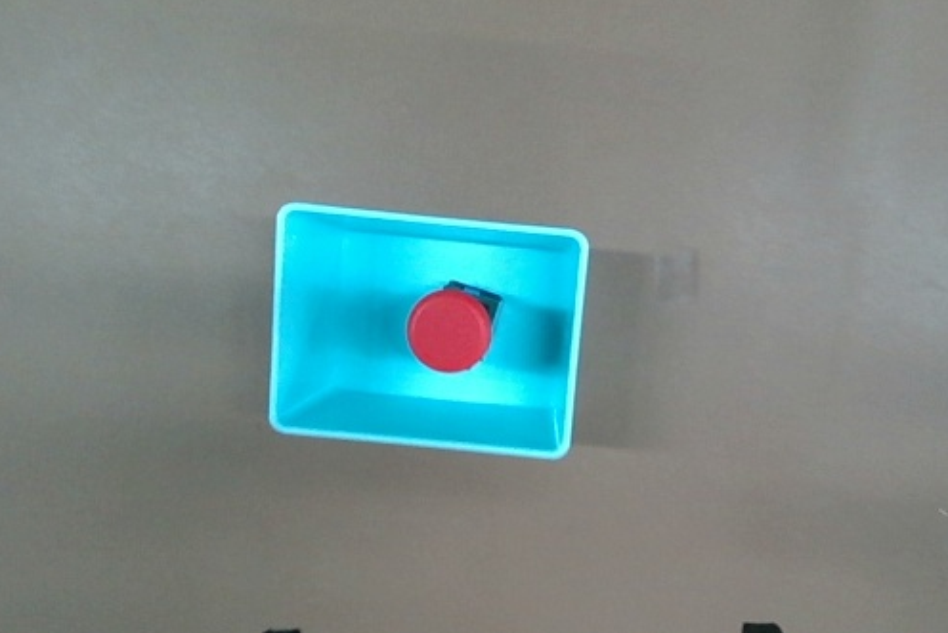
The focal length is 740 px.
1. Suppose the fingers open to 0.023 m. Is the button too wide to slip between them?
Yes
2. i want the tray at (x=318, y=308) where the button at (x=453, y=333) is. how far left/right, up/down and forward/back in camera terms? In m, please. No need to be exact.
Right 0.08 m, then down 0.01 m, then back 0.05 m
